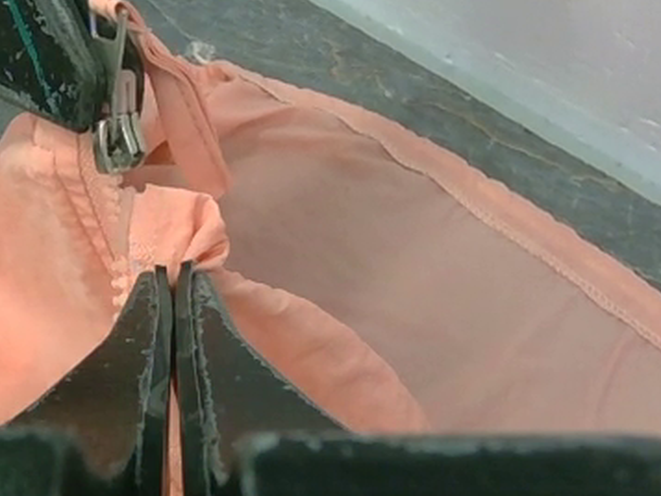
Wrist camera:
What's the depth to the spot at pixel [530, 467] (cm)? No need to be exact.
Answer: ~4cm
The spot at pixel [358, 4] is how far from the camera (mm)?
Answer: ~474mm
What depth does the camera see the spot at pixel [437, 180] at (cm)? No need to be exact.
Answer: ~38cm
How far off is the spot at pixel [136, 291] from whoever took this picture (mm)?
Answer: ~129mm
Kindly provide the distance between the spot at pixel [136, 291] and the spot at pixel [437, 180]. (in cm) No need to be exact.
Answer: ~27cm
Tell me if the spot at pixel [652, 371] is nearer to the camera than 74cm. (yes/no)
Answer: Yes
